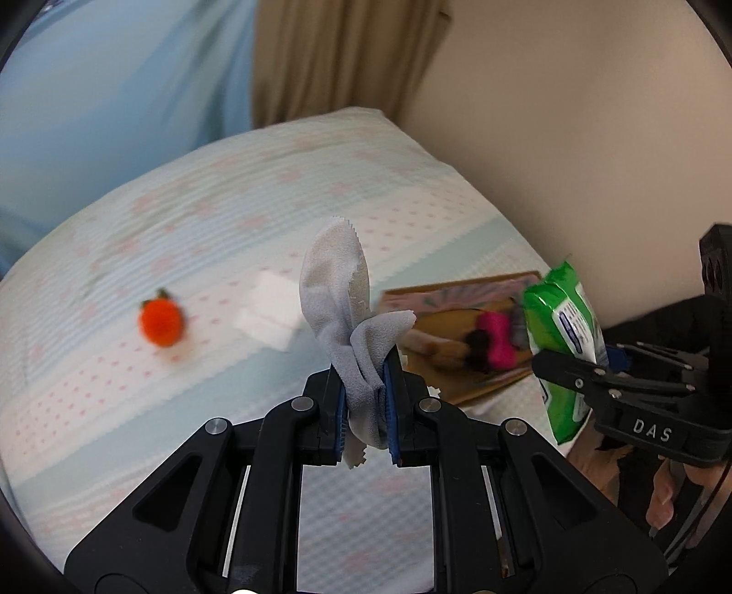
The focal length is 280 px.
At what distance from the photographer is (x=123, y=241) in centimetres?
43.3

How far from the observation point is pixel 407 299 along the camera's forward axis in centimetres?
48.9

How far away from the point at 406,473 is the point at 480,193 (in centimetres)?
76.2

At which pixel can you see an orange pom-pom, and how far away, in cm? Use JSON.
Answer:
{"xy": [161, 321], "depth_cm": 35.0}

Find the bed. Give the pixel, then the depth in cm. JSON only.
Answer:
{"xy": [137, 220], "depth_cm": 45.6}

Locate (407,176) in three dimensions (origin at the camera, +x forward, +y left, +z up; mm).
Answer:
(693, -115, 289)

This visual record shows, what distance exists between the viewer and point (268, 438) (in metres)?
0.06

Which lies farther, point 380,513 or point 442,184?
point 442,184

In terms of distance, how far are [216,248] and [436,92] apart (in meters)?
0.76

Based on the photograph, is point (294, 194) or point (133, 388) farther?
point (294, 194)

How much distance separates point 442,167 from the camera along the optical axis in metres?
0.75

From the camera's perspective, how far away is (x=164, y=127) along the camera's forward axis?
1.766 ft

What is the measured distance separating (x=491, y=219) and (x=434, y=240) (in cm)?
21.5

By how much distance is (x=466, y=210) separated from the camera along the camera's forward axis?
687 millimetres

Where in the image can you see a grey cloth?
(341, 293)

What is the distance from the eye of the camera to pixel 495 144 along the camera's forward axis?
0.65m

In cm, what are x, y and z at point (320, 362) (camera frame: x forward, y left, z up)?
(41.9, 6.7, -11.7)

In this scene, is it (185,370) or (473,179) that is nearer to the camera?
(185,370)

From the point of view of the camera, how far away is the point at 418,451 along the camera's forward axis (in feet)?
0.21

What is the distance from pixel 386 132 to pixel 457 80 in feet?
0.92
